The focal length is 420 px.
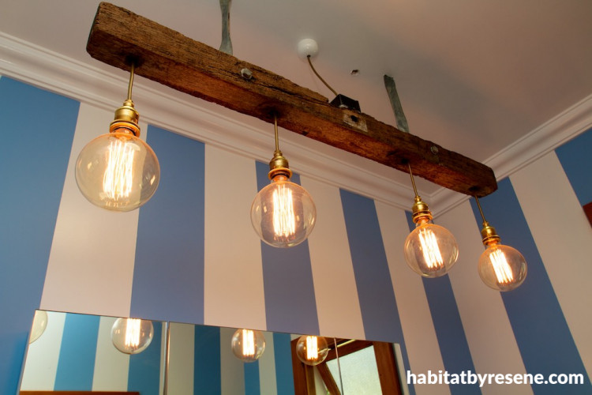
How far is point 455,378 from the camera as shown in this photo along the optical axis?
2.32 m

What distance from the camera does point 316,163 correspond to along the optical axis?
94.3 inches

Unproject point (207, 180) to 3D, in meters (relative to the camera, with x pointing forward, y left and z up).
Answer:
(2.00, 0.42, 0.08)

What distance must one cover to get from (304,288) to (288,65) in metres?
1.03

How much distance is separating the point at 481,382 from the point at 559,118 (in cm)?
149

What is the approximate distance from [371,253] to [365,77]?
975mm

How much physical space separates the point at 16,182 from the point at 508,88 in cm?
219

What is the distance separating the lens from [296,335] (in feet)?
6.03

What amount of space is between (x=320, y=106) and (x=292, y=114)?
0.11 m

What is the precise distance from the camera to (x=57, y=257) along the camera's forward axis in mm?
1468

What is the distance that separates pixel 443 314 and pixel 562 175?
3.29ft

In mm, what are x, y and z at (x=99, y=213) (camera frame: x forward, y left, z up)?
(1623, 756, -62)

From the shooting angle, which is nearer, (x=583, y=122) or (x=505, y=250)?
(x=505, y=250)

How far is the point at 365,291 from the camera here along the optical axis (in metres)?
2.22

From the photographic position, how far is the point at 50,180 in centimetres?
158

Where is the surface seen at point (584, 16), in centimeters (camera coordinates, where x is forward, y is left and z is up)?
(177, -121, 76)

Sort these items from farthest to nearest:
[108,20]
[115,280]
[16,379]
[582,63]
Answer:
[582,63], [115,280], [16,379], [108,20]

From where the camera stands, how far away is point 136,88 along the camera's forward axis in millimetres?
1887

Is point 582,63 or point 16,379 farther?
point 582,63

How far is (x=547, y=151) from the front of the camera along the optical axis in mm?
2338

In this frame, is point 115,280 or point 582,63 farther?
point 582,63

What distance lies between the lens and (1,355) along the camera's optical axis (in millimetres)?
1256

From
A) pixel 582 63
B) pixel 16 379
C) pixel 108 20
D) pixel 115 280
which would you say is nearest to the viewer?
pixel 108 20
